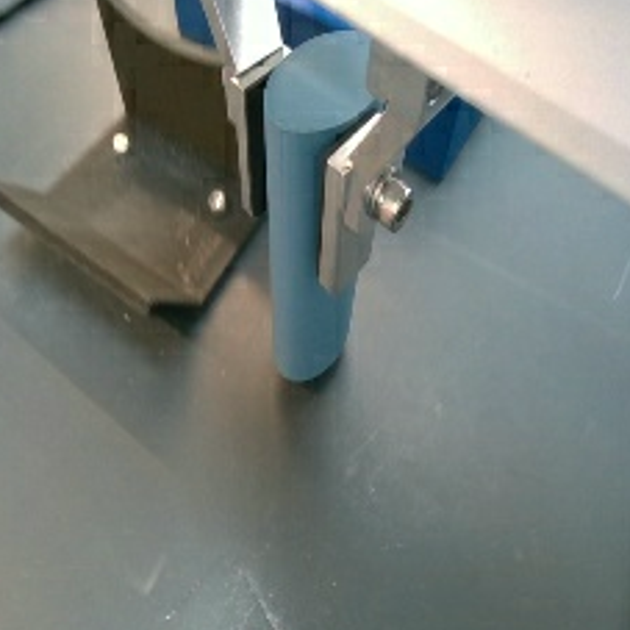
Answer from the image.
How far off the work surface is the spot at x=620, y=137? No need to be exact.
About 15cm.

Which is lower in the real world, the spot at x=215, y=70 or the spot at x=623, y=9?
The spot at x=215, y=70.

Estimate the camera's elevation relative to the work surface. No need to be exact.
About 18cm.

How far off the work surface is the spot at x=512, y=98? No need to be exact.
About 14cm.

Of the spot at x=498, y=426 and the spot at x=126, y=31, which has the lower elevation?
The spot at x=498, y=426.

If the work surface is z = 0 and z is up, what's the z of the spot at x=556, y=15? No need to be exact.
About 15cm.

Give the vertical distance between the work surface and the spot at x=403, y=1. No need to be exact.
About 15cm.

